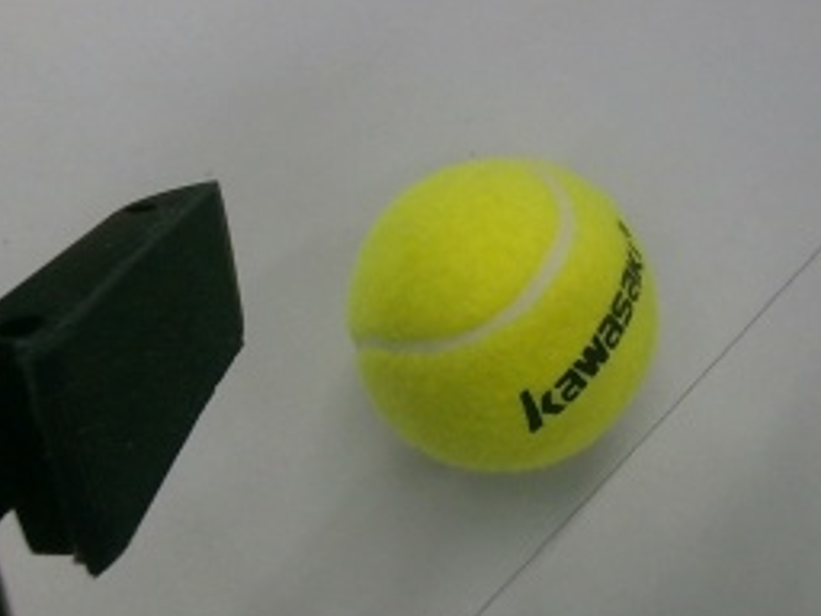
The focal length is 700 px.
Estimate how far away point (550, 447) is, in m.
0.134
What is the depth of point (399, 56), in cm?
22.0
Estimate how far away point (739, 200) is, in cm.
20.8
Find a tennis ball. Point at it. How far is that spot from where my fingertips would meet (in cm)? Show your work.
Where the fingertips would meet: pixel (534, 246), depth ≈ 10.8 cm
Tennis ball: pixel (501, 296), depth ≈ 12.3 cm
Forward = object depth - fingertip depth = 12.3 - 10.8 = 1.5 cm
Right of the fingertips ≈ -0.5 cm
Down from the fingertips ≈ 0.8 cm
Total distance = √(forward² + right² + down²) = √(1.5² + (-0.5)² + 0.8²) = 1.8 cm
